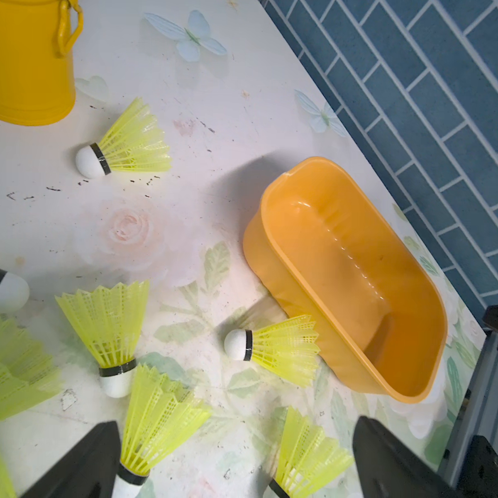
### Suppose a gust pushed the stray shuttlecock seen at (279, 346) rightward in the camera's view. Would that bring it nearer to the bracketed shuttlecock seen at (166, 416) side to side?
no

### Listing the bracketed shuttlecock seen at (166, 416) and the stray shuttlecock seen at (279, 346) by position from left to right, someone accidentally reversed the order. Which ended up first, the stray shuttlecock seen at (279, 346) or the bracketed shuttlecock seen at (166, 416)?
the stray shuttlecock

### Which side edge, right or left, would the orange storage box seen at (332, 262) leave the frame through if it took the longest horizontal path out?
left

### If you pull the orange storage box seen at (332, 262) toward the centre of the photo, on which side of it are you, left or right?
left

